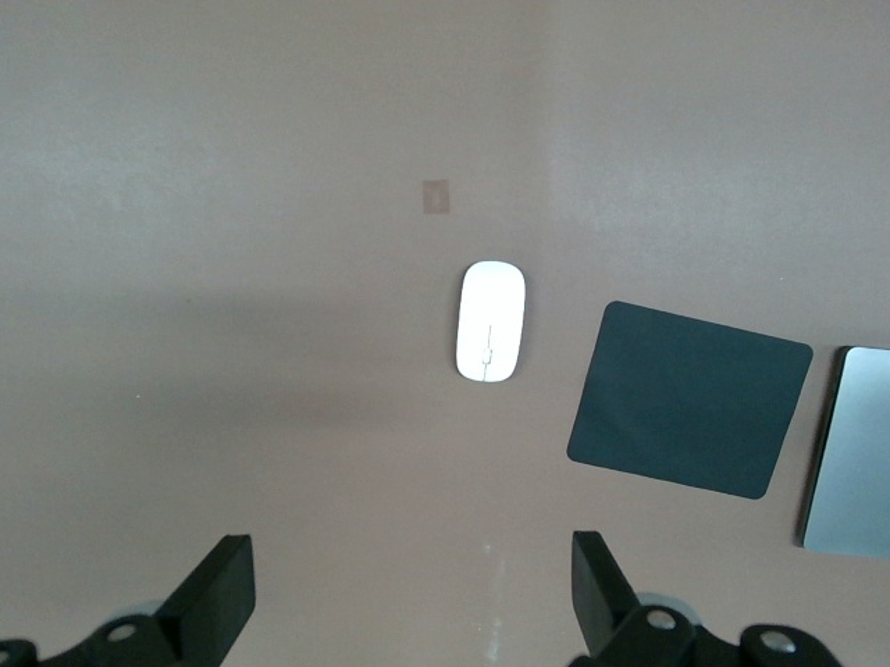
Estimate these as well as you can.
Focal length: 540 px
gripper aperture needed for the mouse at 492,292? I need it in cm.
approx. 5.8 cm

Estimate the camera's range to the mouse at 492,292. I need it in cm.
approx. 49.4 cm

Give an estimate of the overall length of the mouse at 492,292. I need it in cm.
approx. 11.2 cm

